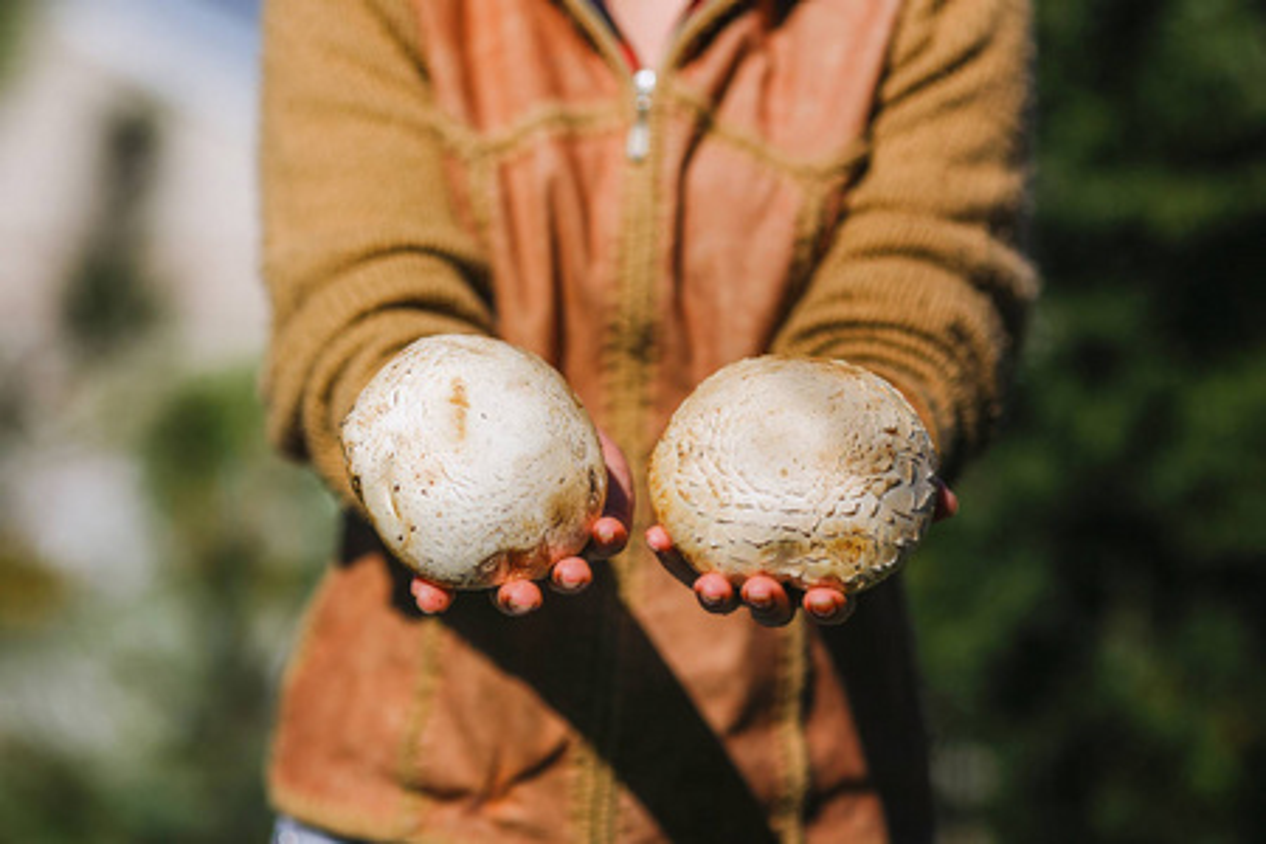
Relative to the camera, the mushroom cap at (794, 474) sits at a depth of 87.6 centimetres.
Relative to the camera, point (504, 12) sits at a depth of 98.3 centimetres.
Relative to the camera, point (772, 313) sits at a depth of 98.9 centimetres.
